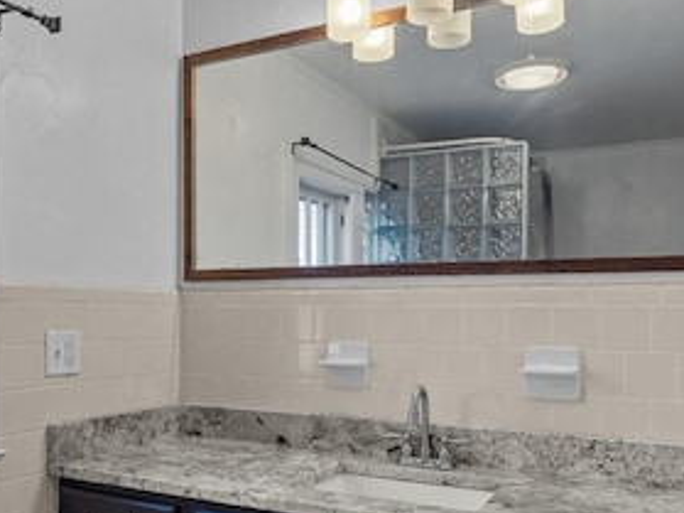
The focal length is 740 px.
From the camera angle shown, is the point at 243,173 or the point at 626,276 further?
the point at 243,173

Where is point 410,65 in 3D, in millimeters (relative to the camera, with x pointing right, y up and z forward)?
(193, 562, 2255)

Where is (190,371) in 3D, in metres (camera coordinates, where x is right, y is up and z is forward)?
(-0.54, -0.40, 2.52)

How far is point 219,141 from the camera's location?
256 cm

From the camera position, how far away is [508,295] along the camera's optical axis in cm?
211

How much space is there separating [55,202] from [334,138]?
880 mm

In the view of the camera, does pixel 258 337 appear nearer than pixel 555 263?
No

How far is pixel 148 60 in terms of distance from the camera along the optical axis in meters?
2.46

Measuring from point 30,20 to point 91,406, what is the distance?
3.65ft

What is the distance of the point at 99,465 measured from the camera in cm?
198

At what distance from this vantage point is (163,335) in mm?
2464

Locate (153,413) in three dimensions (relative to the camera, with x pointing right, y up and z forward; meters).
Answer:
(-0.62, -0.52, 2.35)

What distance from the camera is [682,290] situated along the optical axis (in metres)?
1.93

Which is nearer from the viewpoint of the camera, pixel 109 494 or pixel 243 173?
pixel 109 494

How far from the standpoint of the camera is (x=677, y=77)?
1.99 m

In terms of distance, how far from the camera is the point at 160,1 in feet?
8.27

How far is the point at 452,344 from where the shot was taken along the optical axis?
2165 mm

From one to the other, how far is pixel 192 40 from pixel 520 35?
1.14m

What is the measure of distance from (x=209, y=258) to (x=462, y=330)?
908 mm

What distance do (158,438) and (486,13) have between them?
5.37 feet

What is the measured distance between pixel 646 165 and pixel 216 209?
1332 mm
